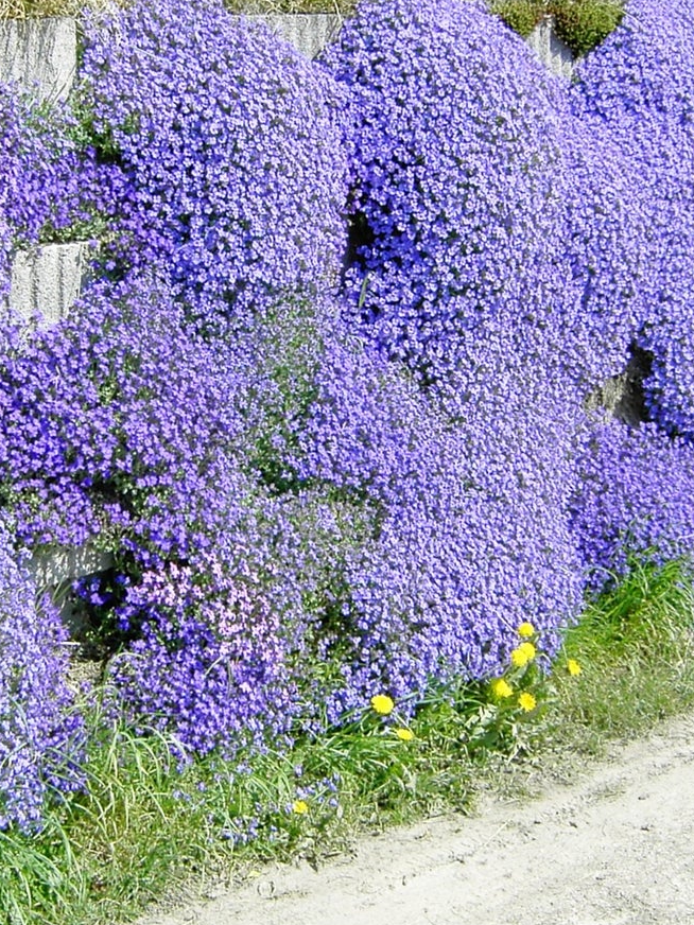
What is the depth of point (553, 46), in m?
5.49
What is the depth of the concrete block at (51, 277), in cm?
403.5
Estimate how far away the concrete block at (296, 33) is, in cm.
466.4
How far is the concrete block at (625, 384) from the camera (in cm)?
551.2
